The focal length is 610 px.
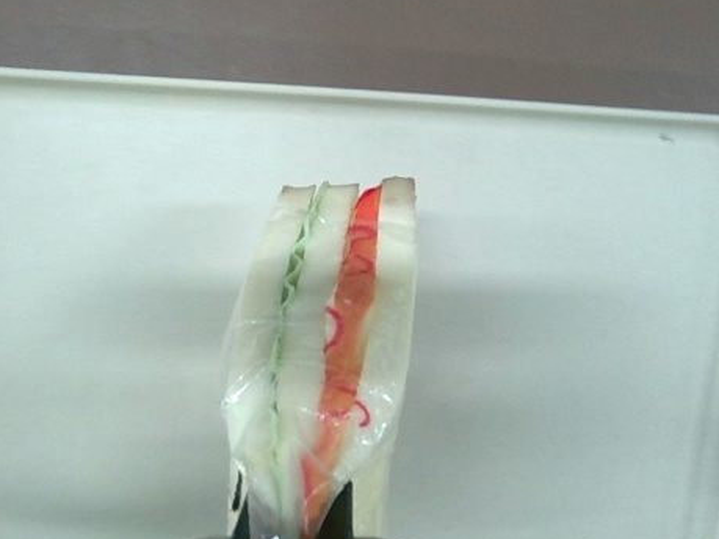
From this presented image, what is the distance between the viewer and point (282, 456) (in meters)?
0.13

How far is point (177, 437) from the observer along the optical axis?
0.27 m

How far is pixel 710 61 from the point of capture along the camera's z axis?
11.14 inches

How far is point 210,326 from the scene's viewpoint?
0.26 meters

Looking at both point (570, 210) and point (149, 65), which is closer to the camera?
point (149, 65)

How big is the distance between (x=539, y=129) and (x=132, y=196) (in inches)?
6.99

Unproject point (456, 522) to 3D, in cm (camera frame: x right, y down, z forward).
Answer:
(4.8, 12.5, 29.1)

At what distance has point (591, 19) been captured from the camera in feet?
0.90

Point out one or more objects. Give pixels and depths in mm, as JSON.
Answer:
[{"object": "cream-beige tray", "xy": [578, 326], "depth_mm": 288}, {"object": "sandwich", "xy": [326, 345], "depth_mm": 148}]

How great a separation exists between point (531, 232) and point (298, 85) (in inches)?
4.78

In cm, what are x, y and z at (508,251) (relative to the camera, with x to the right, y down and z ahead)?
(6.7, -0.8, 27.8)

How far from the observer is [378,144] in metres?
0.27

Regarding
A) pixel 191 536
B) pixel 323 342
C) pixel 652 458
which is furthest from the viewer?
pixel 652 458

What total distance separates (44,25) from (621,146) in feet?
0.81

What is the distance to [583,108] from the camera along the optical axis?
274mm

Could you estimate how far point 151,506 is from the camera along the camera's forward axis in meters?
0.27

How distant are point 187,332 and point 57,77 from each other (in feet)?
0.37

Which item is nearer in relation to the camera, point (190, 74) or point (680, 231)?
point (190, 74)
